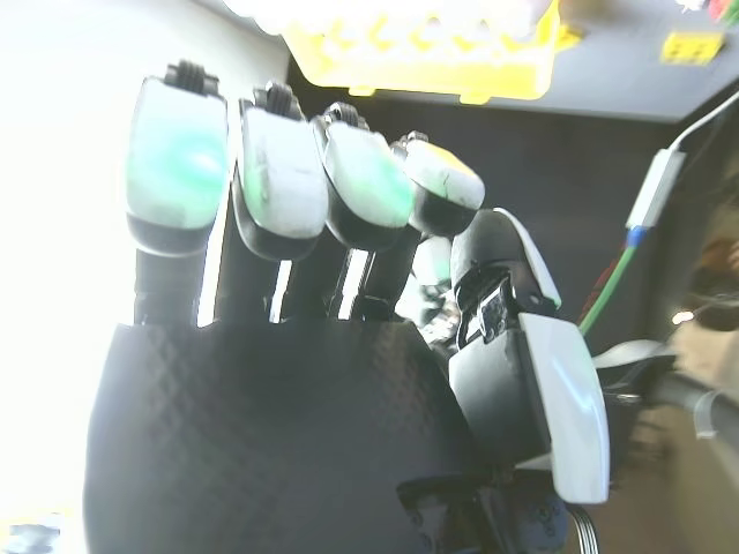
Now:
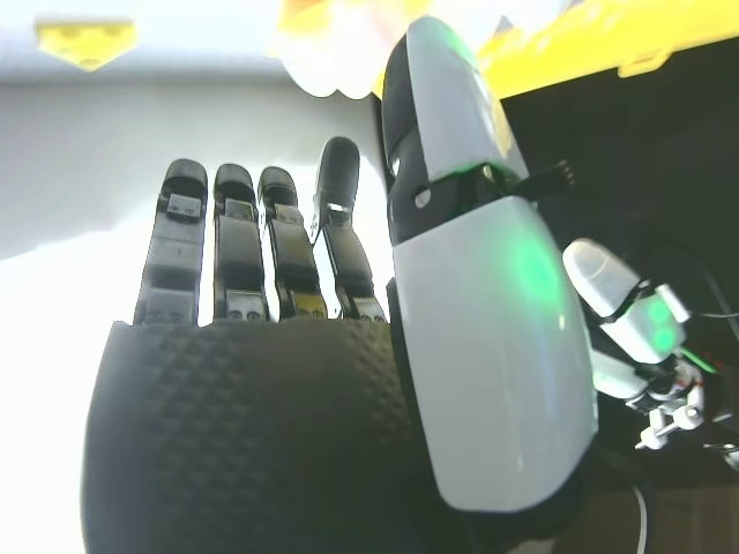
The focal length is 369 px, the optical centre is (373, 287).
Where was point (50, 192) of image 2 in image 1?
out of view
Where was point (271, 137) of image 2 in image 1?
[214, 65]
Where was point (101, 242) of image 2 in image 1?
[22, 86]
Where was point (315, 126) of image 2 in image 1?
[256, 72]
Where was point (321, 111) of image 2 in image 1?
[265, 62]
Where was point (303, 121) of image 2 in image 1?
[246, 63]
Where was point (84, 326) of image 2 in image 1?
out of view
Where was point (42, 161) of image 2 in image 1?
out of view
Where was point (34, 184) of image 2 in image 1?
out of view
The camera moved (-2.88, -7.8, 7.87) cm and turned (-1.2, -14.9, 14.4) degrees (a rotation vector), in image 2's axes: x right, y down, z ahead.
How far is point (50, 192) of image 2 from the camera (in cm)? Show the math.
Same point in image 1: out of view, so can't triangulate
Depth ≈ 28.5 cm
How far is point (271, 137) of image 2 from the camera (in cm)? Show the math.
Same point in image 1: (214, 65)
Lens distortion: too large to triangulate
Depth ≈ 41.5 cm
